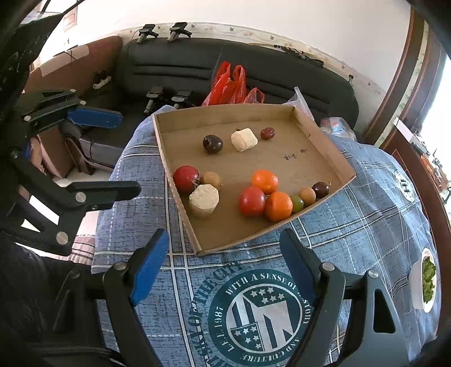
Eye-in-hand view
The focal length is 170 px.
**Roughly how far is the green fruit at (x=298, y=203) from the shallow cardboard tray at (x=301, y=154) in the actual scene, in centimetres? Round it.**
roughly 12 centimetres

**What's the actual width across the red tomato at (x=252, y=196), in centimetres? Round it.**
3 centimetres

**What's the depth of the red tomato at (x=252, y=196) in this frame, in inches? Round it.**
Looks like 7 inches.

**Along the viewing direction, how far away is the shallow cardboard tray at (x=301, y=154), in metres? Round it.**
I'd estimate 0.29 metres.

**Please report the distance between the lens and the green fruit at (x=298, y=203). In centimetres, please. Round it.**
21 centimetres or so.

